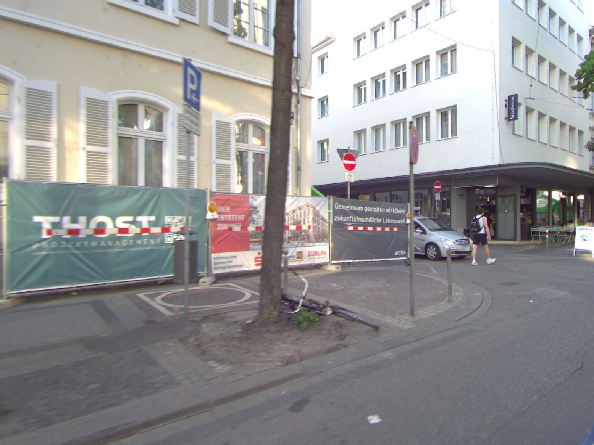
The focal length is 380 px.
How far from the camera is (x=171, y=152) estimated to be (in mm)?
8601

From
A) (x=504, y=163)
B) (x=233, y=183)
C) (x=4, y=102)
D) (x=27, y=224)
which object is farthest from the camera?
(x=504, y=163)

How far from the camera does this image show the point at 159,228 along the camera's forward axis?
25.6 ft

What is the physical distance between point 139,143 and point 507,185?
1835 cm

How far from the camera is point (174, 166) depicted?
862 cm

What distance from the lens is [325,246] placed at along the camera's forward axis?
10.4m

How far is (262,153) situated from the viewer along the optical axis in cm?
1064

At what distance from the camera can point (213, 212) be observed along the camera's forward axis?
8449 mm

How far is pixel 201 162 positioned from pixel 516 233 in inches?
678

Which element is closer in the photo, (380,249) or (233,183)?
(233,183)

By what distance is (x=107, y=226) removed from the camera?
7248 millimetres

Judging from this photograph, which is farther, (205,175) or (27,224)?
(205,175)

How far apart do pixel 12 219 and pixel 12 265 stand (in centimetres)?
73

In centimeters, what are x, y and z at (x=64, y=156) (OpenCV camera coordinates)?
(-439, -122, 743)

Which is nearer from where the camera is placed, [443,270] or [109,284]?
[109,284]

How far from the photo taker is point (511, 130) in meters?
18.1

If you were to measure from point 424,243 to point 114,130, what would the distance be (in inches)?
419

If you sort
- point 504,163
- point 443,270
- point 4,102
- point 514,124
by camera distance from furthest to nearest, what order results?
point 514,124, point 504,163, point 443,270, point 4,102

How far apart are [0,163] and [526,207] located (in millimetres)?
24879

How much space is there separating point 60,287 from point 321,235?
19.4 ft

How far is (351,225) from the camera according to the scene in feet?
35.8

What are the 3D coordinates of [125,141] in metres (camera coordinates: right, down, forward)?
(-3.62, -1.65, 8.23)

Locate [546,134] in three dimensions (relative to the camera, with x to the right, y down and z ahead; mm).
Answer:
(14418, -4891, 21028)
